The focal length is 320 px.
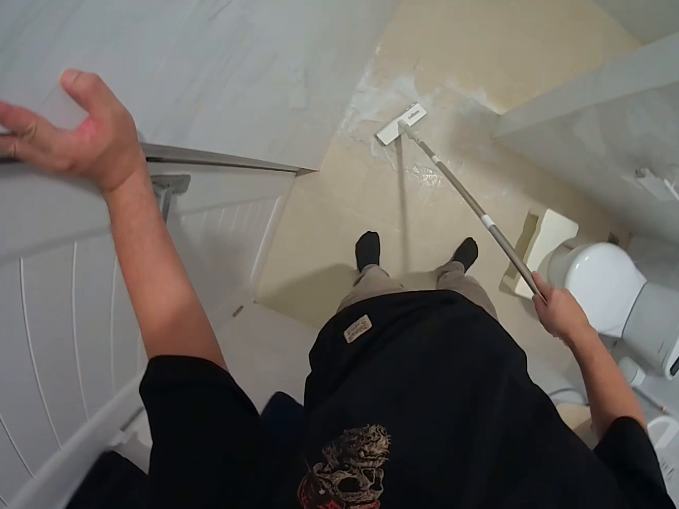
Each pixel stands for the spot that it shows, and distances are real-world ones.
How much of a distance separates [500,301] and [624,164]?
2.969 feet

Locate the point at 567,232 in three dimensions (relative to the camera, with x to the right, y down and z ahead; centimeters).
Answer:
(91.5, -8.8, 104.4)

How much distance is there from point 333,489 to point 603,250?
1.256 metres

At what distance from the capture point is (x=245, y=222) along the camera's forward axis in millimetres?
1034

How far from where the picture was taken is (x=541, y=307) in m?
0.482

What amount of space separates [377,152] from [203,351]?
114.4 centimetres

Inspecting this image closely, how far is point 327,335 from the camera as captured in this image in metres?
0.545

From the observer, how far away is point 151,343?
284 mm

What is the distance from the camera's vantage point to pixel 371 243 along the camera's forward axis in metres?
1.376

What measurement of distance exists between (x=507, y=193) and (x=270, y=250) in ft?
3.591

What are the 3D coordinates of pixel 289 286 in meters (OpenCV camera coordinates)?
(-0.233, 0.146, 1.460)

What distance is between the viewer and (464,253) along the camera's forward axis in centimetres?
131.1

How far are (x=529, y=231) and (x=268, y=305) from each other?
125.4cm

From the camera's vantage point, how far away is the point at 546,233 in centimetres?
108.5

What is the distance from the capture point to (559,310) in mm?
430

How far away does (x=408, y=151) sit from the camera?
1.251 metres

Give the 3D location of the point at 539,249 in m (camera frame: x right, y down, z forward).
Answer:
(0.816, -0.017, 1.120)
